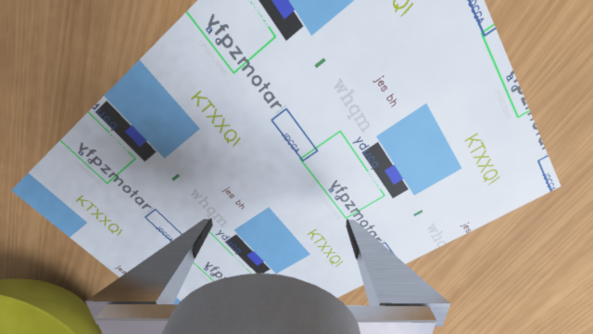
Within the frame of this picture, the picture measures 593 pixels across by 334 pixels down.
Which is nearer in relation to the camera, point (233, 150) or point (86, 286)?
point (233, 150)

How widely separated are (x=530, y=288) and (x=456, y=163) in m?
0.125

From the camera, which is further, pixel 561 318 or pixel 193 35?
pixel 561 318

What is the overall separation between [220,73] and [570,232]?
249 millimetres

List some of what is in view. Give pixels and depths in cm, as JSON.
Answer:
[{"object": "bowl", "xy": [46, 303], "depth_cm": 16.2}]

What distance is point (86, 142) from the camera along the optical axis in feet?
0.492

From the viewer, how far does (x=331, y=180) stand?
0.153 m

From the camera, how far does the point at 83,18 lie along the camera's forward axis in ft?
0.413

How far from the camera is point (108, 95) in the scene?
139mm

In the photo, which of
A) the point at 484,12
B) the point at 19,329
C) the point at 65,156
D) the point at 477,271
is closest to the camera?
the point at 484,12

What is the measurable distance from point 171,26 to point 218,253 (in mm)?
148

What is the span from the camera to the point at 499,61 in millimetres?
126

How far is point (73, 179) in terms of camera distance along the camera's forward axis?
16.0 centimetres

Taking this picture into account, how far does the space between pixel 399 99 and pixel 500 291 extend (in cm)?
17.1

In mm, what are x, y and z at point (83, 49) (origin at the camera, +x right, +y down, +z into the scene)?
(-117, -65, 131)

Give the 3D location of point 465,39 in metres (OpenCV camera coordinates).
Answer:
(0.087, -0.066, 0.123)

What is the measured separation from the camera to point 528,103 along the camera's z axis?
0.133 meters

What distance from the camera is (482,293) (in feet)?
0.598
